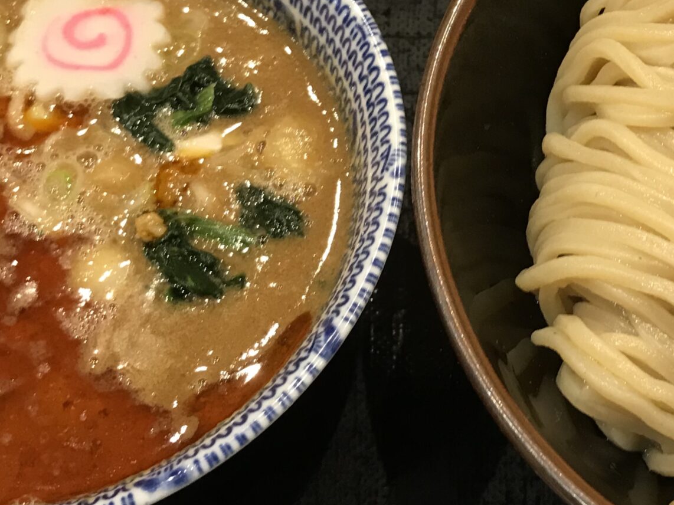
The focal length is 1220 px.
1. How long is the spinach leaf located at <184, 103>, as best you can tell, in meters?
Somewhere around 0.03 m.
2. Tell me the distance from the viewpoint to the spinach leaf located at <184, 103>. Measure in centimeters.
It's about 25 cm away.
